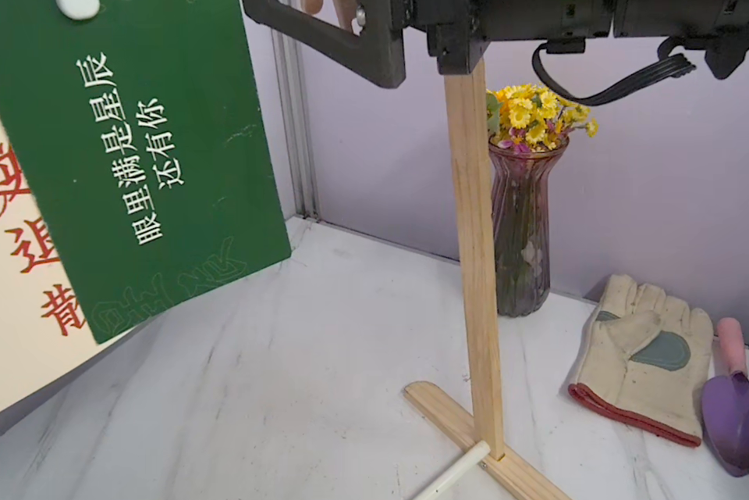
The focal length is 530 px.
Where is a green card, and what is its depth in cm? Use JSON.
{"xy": [124, 94], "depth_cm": 20.2}
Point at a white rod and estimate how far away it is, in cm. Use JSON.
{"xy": [477, 451], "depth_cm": 50.9}
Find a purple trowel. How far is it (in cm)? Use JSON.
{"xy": [737, 409], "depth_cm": 53.0}
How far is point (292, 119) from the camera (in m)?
0.878
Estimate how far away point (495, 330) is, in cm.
43.9
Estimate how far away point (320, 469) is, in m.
0.513
